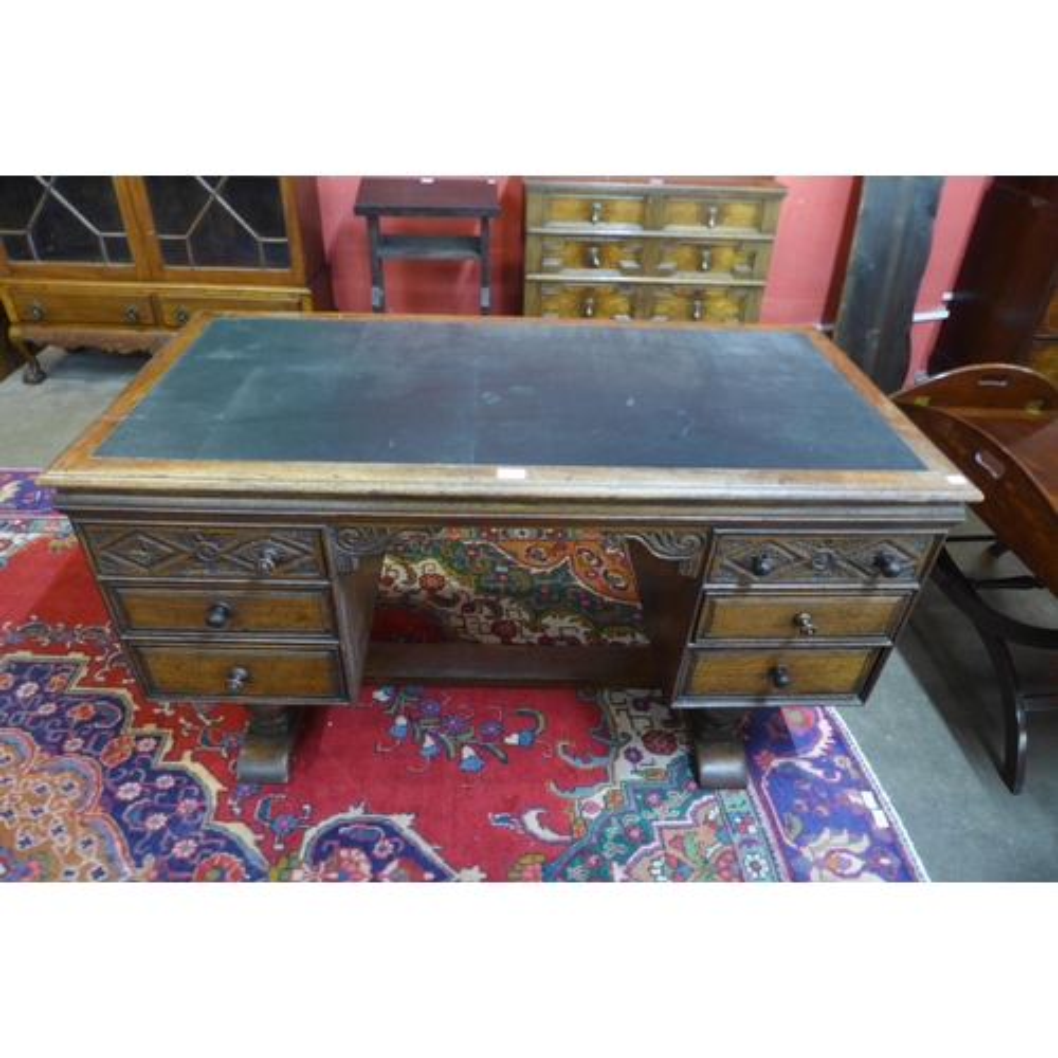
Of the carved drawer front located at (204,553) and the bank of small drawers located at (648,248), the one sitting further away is the bank of small drawers.
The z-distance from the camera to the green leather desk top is one hundred eighty-seven centimetres.
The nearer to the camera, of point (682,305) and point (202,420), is point (202,420).
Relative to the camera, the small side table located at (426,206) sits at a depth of two hundred ninety-seven centimetres.
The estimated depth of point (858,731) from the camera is two hundred twenty-three centimetres.
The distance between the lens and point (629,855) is one hundred ninety-seven centimetres.
